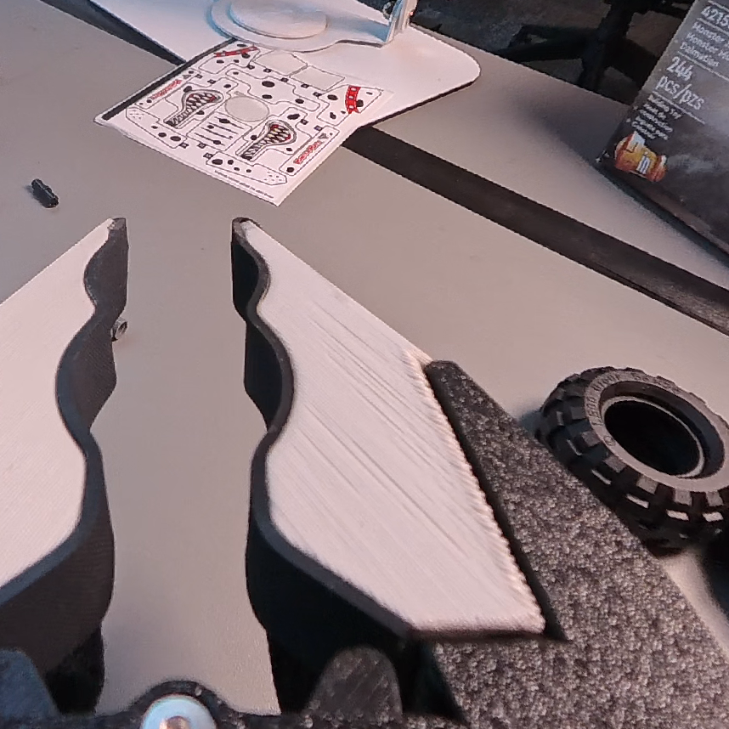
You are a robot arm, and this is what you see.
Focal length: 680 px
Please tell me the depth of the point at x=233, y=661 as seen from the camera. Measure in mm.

About 175 mm from the camera.

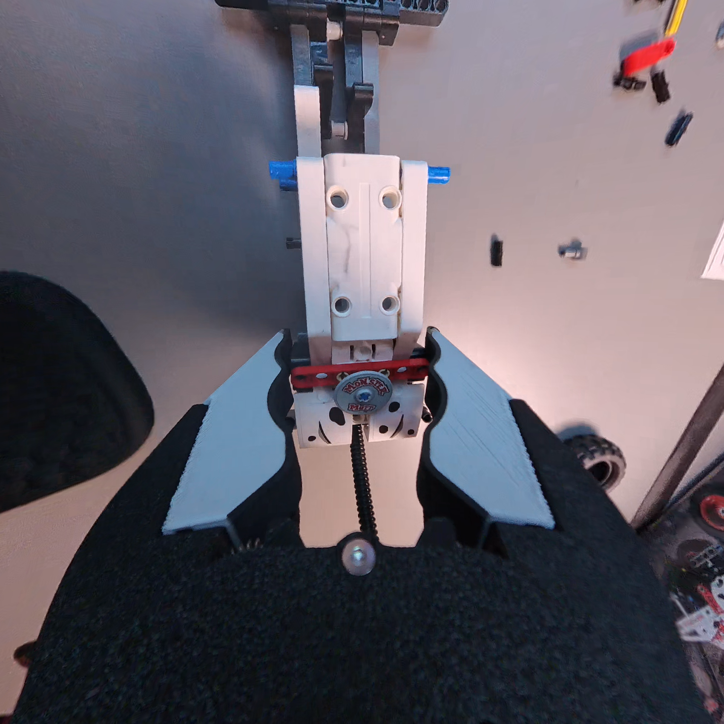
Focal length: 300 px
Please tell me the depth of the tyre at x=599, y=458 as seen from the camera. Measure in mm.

About 231 mm from the camera.

